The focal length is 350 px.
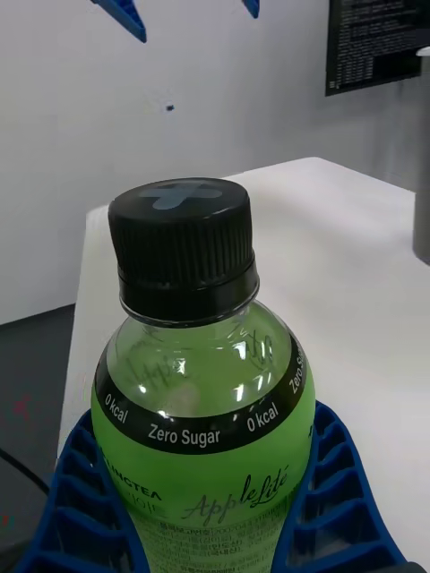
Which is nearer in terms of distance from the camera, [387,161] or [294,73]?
[294,73]

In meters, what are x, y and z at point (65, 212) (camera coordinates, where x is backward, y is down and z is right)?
(-1.599, -0.349, -0.666)

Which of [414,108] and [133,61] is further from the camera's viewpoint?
[414,108]

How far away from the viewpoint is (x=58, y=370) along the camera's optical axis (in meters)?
1.466

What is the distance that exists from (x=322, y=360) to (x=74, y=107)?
4.914 feet

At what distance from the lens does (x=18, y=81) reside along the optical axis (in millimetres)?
1318

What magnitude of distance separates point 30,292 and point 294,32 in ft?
5.590

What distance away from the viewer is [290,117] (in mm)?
1689

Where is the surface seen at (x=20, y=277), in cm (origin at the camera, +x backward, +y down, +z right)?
(-167.9, -5.8, -92.1)

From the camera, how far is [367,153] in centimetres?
190.6

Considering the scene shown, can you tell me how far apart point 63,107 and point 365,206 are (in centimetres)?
130.9

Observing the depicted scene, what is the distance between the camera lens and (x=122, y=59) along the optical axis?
1379 millimetres

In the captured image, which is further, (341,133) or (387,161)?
(387,161)

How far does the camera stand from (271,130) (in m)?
1.695

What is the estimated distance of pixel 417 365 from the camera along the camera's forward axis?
311 millimetres

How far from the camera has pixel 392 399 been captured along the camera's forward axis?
0.286m

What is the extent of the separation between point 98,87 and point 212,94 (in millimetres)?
483
